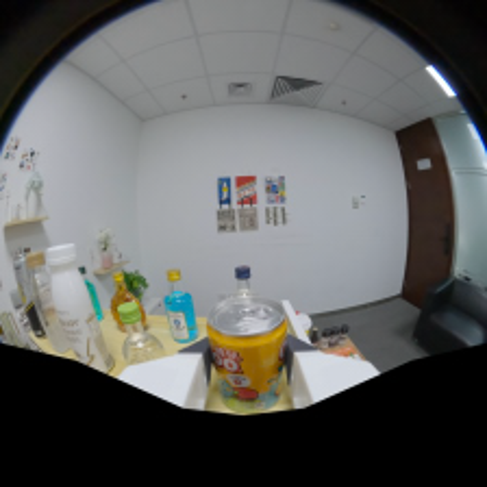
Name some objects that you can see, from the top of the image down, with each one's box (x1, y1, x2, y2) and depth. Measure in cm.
colorful poster: [235, 176, 257, 207], 185.9 cm
colorful poster: [265, 176, 287, 204], 186.3 cm
colorful poster: [217, 176, 230, 209], 185.2 cm
green bottle: [78, 267, 104, 322], 24.6 cm
green potted plant: [122, 270, 148, 300], 127.4 cm
blue liquor bottle: [165, 270, 198, 344], 21.3 cm
clear bottle green cap: [117, 302, 141, 324], 11.6 cm

